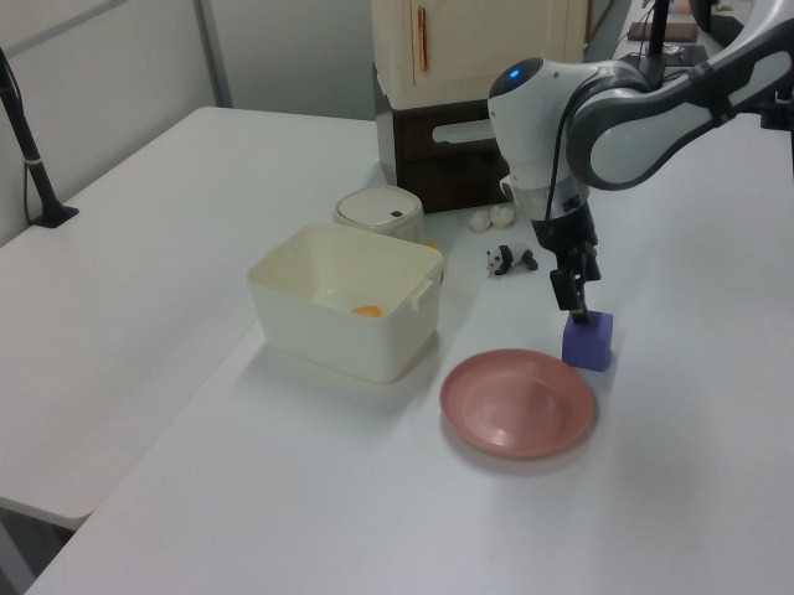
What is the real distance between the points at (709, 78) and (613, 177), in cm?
12.9
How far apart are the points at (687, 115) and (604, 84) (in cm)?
10.0
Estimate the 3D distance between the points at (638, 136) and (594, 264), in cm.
31.9
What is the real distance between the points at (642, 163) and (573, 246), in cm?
19.3
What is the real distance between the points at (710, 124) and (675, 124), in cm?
3.7
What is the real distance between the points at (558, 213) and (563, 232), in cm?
3.2
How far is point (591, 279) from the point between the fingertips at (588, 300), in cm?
4.4
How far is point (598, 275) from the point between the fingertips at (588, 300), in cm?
4.5
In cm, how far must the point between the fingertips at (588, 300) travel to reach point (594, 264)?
5.2
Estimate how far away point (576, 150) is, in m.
0.795
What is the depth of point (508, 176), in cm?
98.8
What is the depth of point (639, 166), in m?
0.780
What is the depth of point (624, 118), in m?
0.761
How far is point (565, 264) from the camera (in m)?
0.964
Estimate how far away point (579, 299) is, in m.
0.981
